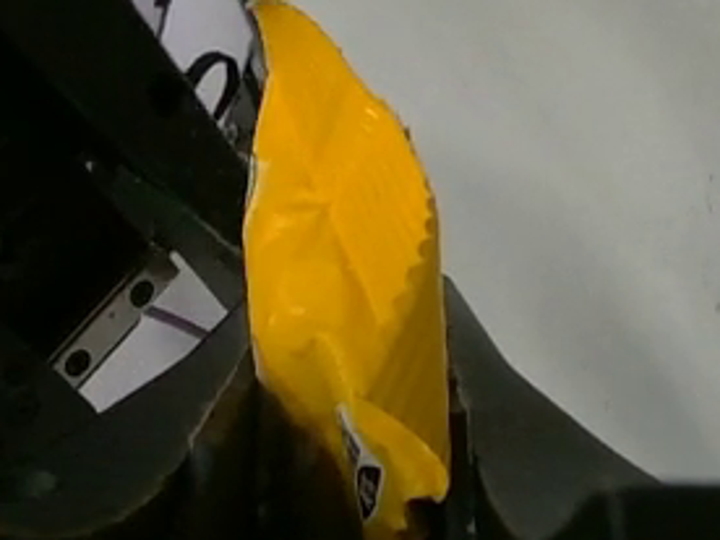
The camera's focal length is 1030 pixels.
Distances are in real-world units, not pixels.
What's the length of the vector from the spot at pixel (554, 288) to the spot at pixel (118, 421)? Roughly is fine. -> 320mm
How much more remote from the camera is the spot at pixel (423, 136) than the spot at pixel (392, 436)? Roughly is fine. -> 392mm
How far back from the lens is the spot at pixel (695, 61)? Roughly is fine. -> 328mm
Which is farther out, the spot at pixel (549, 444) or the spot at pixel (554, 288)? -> the spot at pixel (554, 288)
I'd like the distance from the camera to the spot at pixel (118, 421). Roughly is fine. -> 91mm
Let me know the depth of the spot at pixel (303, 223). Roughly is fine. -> 105mm
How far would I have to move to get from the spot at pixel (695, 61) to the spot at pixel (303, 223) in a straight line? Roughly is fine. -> 259mm
